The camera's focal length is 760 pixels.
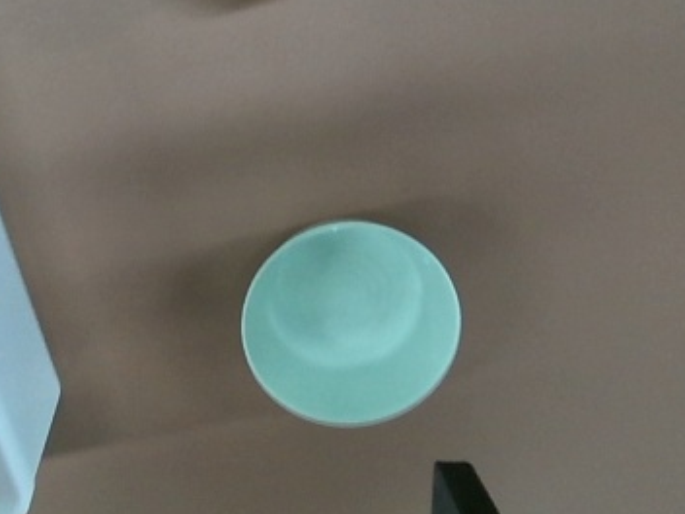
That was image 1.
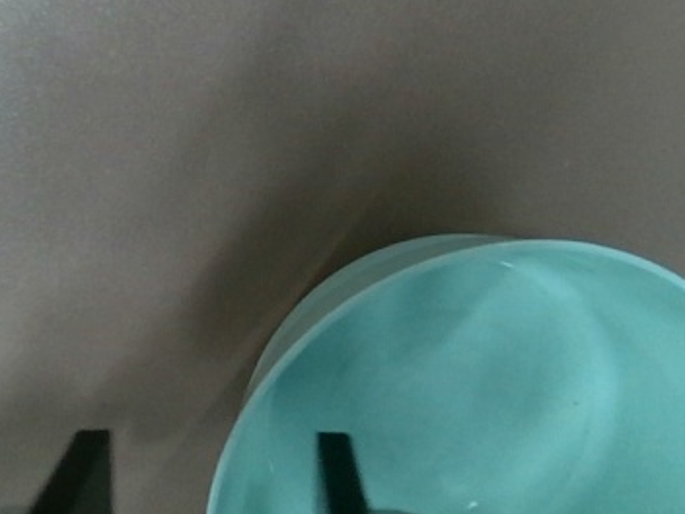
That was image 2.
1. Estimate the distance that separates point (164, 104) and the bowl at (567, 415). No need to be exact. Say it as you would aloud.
Thirteen centimetres.
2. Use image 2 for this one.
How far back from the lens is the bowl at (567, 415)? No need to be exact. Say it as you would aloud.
Twenty centimetres.
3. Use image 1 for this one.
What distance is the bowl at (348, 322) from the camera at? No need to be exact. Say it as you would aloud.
Forty-six centimetres.
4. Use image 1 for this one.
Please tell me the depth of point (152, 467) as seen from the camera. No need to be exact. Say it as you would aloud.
Forty-eight centimetres.
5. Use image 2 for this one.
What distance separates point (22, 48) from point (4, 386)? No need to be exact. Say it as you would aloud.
Eight centimetres.
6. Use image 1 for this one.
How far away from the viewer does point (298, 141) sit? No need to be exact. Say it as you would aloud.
Forty-two centimetres.
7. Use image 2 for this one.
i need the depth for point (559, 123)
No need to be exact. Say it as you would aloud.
Eighteen centimetres.
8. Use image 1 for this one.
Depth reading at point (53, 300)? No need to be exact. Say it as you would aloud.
Forty-four centimetres.
